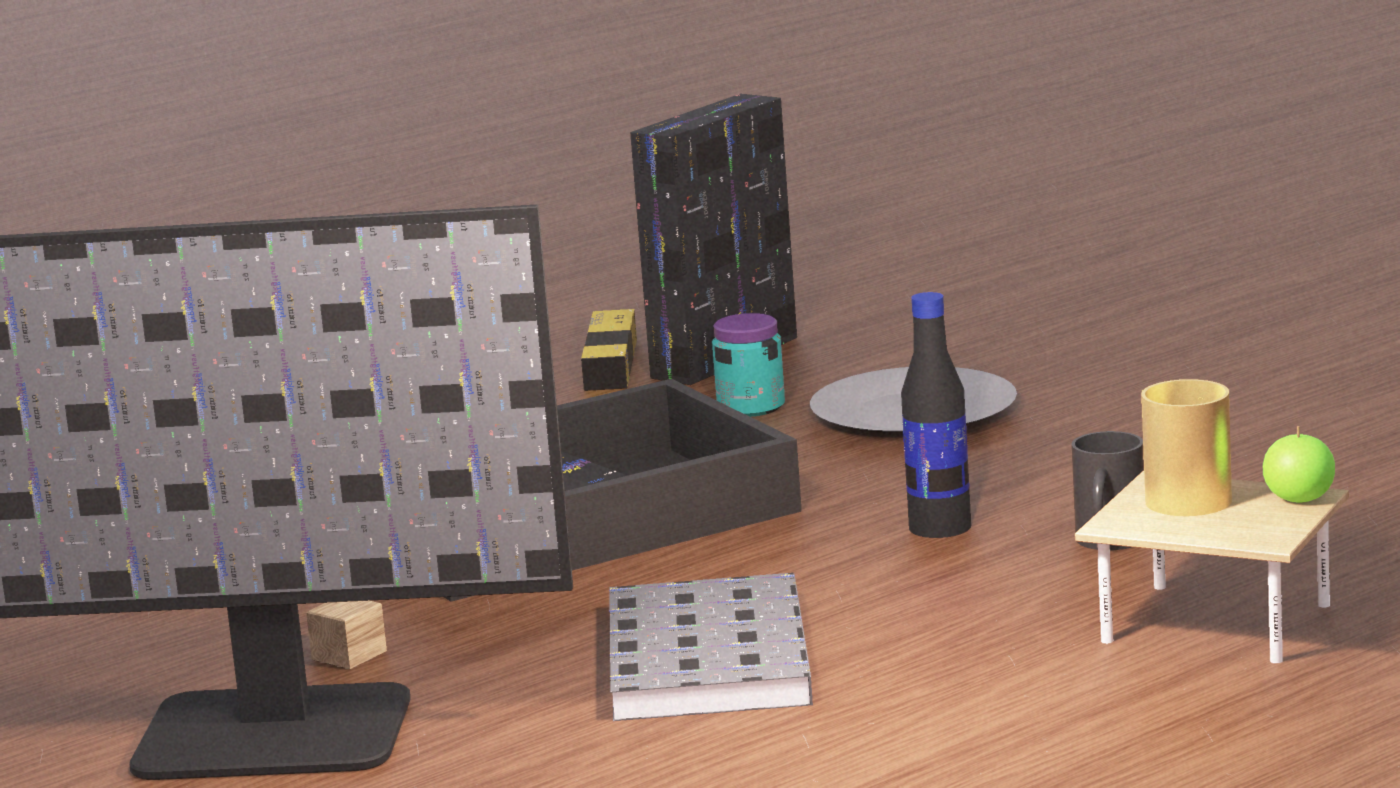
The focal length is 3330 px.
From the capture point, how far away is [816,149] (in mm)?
4714

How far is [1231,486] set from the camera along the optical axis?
2.903m

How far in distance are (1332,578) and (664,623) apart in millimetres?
605

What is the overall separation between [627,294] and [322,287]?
137.9 centimetres

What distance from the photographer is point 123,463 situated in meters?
2.764

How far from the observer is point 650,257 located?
12.069 ft

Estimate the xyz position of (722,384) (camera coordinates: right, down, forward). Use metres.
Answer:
(0.024, -0.010, 3.570)

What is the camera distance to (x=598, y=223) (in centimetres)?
440.8

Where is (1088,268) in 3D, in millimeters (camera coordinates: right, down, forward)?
(470, -152, 4027)

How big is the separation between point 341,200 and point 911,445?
1.664 meters

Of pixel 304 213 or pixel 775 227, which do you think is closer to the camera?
pixel 775 227

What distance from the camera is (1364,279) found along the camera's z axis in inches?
153.38

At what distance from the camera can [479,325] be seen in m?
2.709

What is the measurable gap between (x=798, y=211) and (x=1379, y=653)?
168.9 cm

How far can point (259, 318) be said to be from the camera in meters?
2.718

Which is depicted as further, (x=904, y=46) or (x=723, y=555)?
(x=904, y=46)

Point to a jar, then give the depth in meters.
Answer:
(748, 363), 3.549 meters
